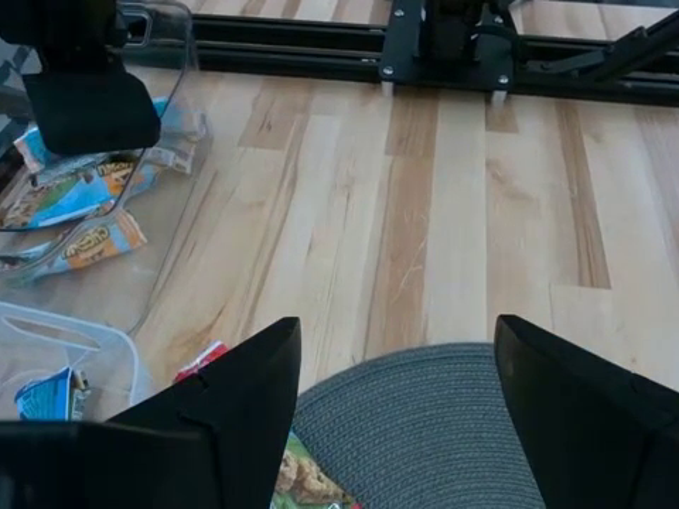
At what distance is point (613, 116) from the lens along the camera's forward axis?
16.13 inches

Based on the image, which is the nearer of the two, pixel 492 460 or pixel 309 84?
pixel 492 460

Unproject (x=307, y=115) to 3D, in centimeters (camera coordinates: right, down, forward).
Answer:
(-2.9, -13.1, 43.2)

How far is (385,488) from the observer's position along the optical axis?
24.9 cm

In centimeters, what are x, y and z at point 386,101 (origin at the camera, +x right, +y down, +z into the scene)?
(4.6, -14.7, 43.7)

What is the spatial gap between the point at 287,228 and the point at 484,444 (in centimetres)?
20.5

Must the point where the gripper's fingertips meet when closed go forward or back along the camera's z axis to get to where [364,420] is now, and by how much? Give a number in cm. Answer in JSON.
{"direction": "forward", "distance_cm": 16.2}

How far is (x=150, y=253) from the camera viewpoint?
351mm

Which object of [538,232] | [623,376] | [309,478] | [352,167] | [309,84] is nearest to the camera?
[623,376]

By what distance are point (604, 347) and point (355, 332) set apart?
162 mm

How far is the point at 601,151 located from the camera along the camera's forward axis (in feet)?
1.265

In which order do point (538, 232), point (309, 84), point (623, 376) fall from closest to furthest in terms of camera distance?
1. point (623, 376)
2. point (538, 232)
3. point (309, 84)

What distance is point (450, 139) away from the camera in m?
0.403

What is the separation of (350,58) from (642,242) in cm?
31.0

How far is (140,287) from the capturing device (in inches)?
13.17

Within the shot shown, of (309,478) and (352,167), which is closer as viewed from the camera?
(309,478)

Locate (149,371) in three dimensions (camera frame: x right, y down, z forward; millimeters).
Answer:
(-122, 75, 299)

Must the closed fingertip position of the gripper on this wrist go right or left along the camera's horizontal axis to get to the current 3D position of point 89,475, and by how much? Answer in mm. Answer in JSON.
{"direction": "left", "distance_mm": 35}

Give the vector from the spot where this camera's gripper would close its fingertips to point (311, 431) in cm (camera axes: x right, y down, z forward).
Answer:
(-3.1, 8.4, 16.0)

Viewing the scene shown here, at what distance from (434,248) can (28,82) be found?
26.8 centimetres

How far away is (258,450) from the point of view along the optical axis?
0.076 m

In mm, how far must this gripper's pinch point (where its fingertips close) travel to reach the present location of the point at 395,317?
203

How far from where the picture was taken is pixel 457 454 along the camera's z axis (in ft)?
0.843

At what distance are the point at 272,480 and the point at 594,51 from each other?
0.460 m

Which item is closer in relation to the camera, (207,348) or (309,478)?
(309,478)

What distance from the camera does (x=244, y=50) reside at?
18.52 inches
